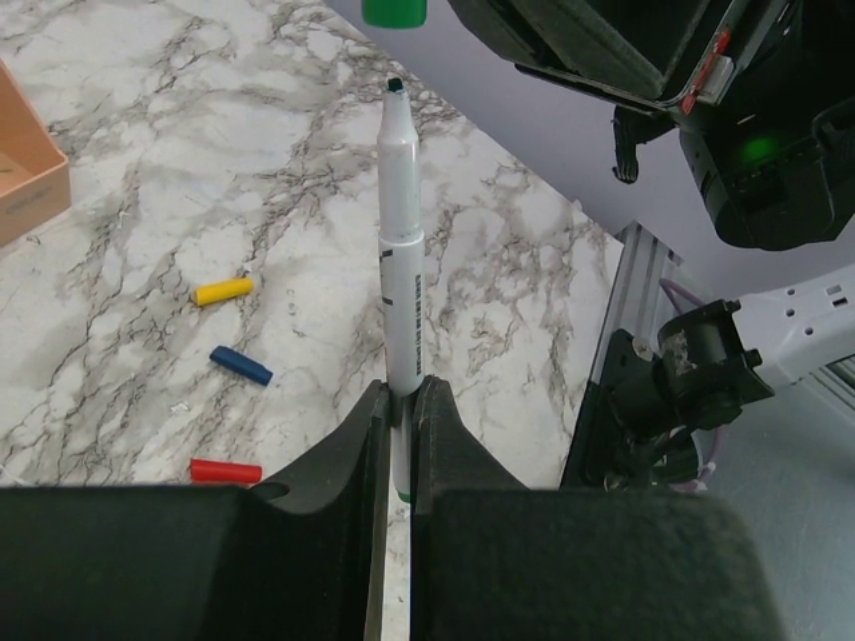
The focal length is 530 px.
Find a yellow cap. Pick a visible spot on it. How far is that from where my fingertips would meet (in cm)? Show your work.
Where the fingertips would meet: pixel (407, 392), depth ≈ 14.9 cm
Yellow cap: pixel (206, 294), depth ≈ 35.9 cm
Forward = object depth − fingertip depth = 35.9 − 14.9 = 21.0 cm
Right of the fingertips ≈ -14.8 cm
Down from the fingertips ≈ -4.1 cm
Distance = √(forward² + right² + down²) = √(21.0² + (-14.8)² + (-4.1)²) = 26.0 cm
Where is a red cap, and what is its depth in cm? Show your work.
Position in the image: (203, 470)
Edge pixels: (191, 470), (260, 472)
Size in pixels = √((260 − 191)² + (472 − 470)²) = 69 px
Actual size ≈ 3.9 cm
Distance from the camera = focal length × actual size / size in pixels = 530 × 3.9 / 69 = 30.0 cm
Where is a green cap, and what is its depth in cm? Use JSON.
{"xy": [393, 19], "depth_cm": 8.6}
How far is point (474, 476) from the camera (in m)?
0.081
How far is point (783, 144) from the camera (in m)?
0.213
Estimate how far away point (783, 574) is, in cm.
51.8
